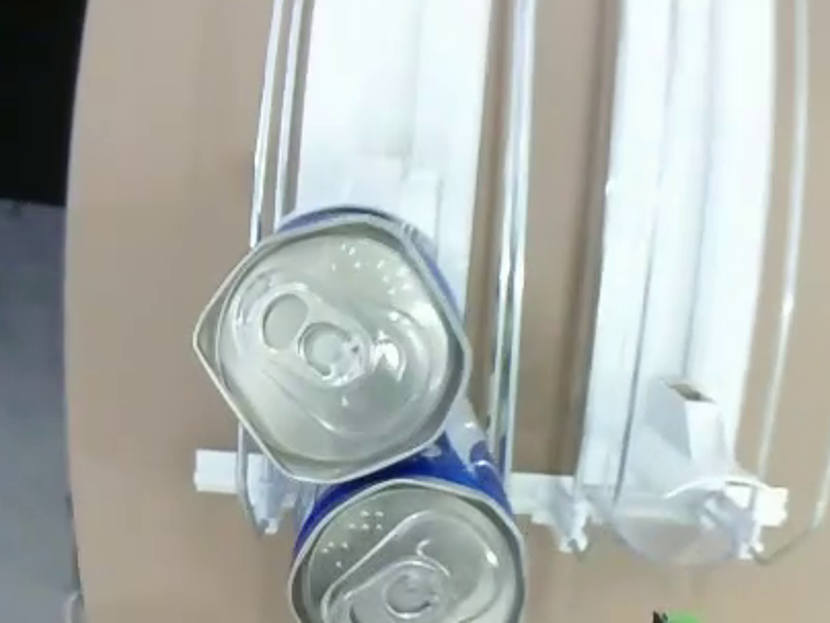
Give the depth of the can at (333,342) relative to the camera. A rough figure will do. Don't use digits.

Fourteen centimetres

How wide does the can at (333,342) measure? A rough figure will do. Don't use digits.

Five centimetres

